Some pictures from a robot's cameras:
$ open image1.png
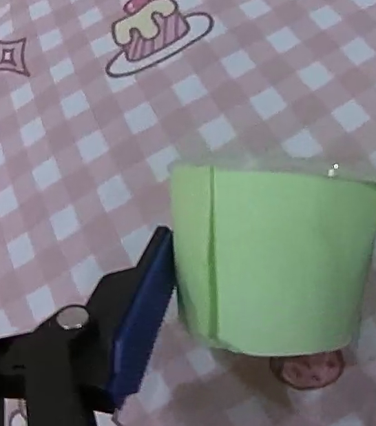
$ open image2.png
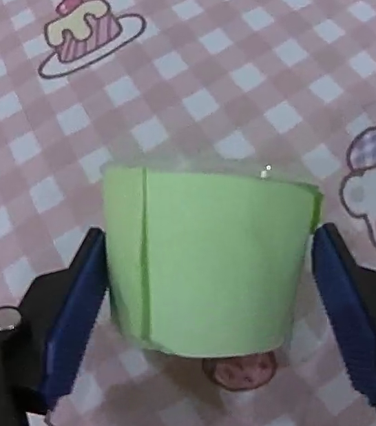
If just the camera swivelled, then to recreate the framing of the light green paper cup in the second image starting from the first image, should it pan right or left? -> right
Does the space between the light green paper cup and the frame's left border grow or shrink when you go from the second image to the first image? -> grow
